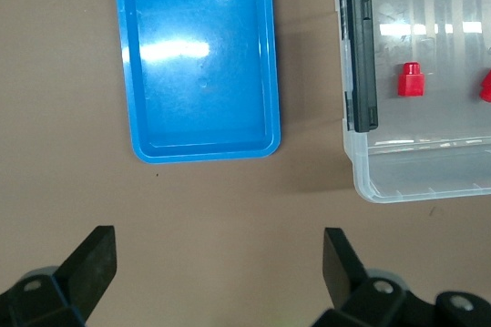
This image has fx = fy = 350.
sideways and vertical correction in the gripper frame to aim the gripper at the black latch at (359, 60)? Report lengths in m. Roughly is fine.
It's 0.16 metres right and 0.11 metres up in the gripper's frame.

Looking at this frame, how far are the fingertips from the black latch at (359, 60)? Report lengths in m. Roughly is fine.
My estimate: 0.36 metres.

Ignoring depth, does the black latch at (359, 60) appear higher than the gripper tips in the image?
Yes.

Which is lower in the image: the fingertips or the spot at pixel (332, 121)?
The fingertips are lower in the image.

